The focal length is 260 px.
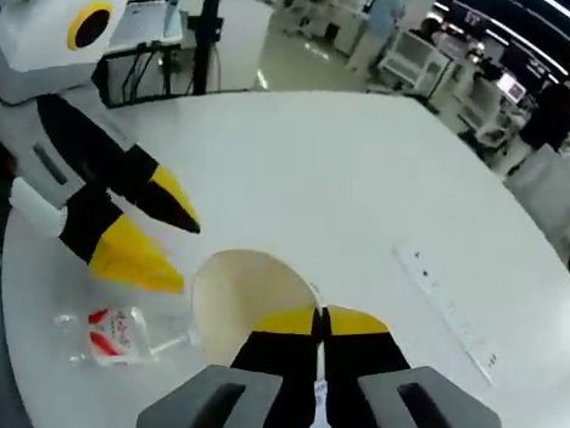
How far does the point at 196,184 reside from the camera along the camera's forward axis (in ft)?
1.155

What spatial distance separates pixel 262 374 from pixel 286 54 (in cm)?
357.0

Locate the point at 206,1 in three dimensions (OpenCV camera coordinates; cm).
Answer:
(-18.6, -43.8, 39.0)

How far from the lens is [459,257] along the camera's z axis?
1.239 ft

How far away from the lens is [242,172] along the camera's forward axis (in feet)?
1.274

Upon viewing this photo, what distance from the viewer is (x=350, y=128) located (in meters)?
0.544

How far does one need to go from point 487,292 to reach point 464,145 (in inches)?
22.74

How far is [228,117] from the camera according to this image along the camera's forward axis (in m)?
0.465

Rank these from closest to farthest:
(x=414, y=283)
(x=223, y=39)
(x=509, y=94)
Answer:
(x=414, y=283) → (x=223, y=39) → (x=509, y=94)

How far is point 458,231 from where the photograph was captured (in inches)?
16.53

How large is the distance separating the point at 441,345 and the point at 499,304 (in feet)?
0.599

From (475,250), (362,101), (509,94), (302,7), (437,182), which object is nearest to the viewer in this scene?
(475,250)

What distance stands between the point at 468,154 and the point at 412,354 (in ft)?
2.295

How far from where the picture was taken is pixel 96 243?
0.294 ft

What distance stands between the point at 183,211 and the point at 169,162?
247 mm

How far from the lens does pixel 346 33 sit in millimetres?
3328

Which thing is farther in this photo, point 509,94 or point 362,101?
point 509,94

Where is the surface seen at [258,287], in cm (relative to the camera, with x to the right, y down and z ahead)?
(-1.4, 3.9, 13.4)

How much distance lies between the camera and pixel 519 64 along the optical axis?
62.93 inches

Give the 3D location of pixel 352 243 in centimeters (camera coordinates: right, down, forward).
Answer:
(9.4, 4.2, 35.3)

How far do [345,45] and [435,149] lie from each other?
12.681 feet

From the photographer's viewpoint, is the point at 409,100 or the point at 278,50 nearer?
the point at 409,100
